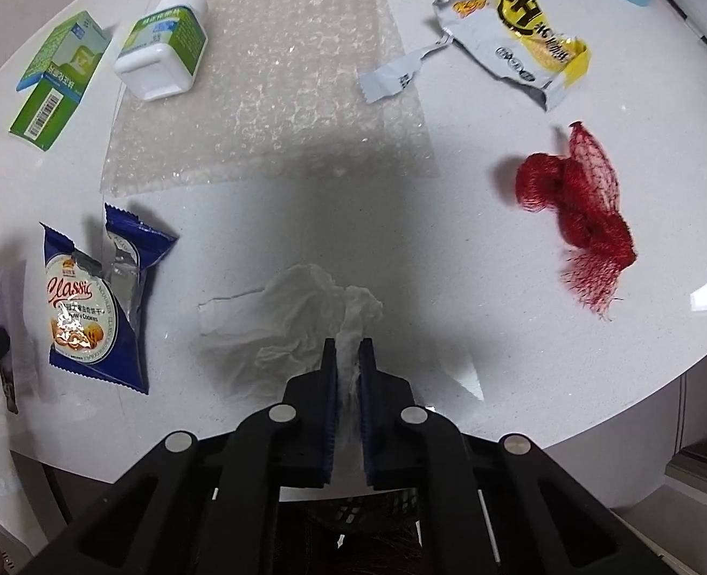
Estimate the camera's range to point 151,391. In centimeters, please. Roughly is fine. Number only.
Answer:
14
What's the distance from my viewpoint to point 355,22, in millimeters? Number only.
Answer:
154
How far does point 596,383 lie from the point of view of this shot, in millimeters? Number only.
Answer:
135
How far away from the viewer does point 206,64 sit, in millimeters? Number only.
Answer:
156
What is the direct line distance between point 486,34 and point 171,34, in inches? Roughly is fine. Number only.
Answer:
7
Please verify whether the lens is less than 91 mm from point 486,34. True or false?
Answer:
false
